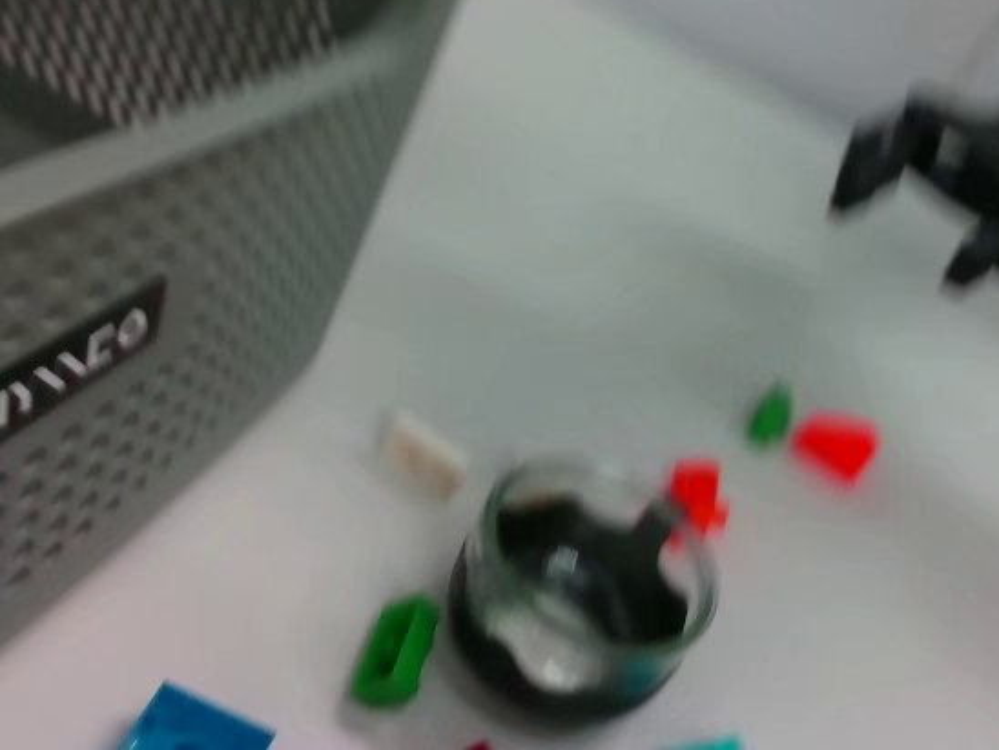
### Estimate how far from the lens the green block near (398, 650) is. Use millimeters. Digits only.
319

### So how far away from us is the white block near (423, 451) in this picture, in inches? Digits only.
15.3

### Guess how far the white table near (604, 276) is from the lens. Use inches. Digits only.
21.4

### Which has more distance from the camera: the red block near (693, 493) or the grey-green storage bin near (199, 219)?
red block

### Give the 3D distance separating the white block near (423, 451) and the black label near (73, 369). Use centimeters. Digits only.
16.7

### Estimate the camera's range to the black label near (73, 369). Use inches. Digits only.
9.2

